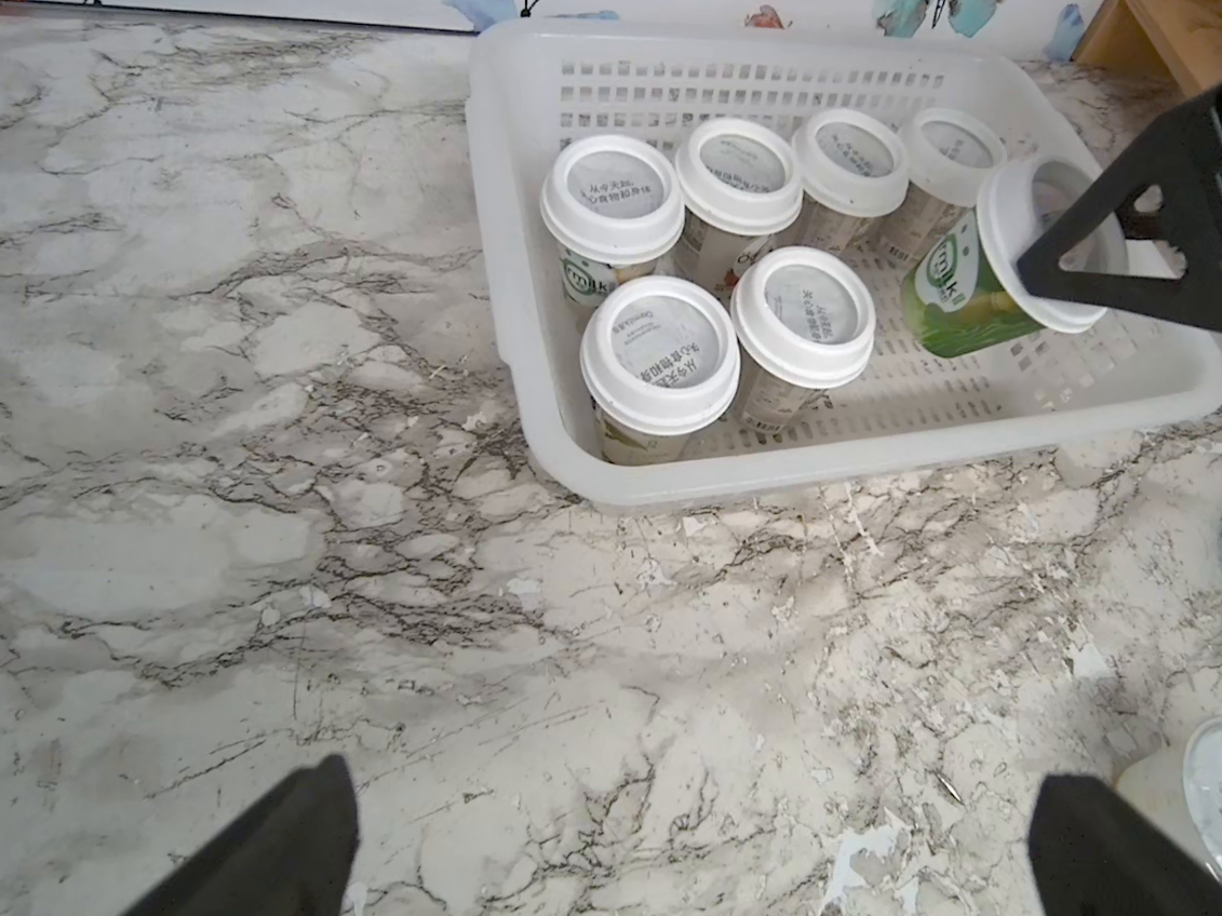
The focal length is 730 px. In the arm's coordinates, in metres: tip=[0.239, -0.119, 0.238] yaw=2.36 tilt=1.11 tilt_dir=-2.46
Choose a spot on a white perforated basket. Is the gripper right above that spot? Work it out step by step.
White perforated basket: at (878, 463)
Going straight down, the gripper lands at: (556, 906)
Offset right in the picture ≈ 0.102 m
Offset up in the picture ≈ 0.130 m
Picture right, in the arm's axes = (cos(yaw), sin(yaw)) = (cos(2.36), sin(2.36)) = (-0.710, 0.704)
Picture up, in the arm's axes = (-sin(yaw), cos(yaw)) = (-0.704, -0.710)
Move = offset right × picture right + offset up × picture up = 0.102 × (-0.710, 0.704) + 0.130 × (-0.704, -0.710) = (-0.164, -0.020) m
New position = tip + move = (0.239, -0.119) + (-0.164, -0.020) = (0.075, -0.139) m
Distance to move = √((-0.164)² + (-0.020)²) = 0.165 m
Lined up (within 0.02 m)? 0.165 ≥ 0.02, so no
